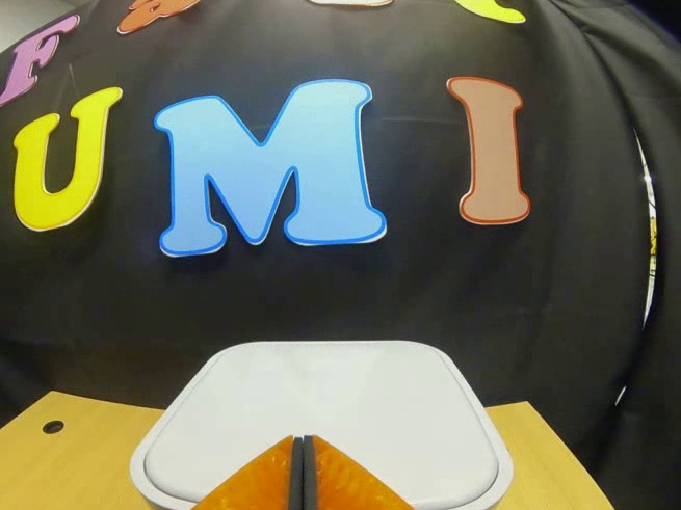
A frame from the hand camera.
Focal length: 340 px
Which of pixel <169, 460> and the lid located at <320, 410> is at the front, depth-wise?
pixel <169, 460>

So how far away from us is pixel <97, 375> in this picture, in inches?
approx. 19.4 in

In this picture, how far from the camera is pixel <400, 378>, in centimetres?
approx. 22.2 cm

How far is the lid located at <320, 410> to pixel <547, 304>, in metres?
approx. 0.536 m

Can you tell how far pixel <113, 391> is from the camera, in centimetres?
approx. 50.0 cm

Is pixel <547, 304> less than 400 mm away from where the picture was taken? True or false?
false

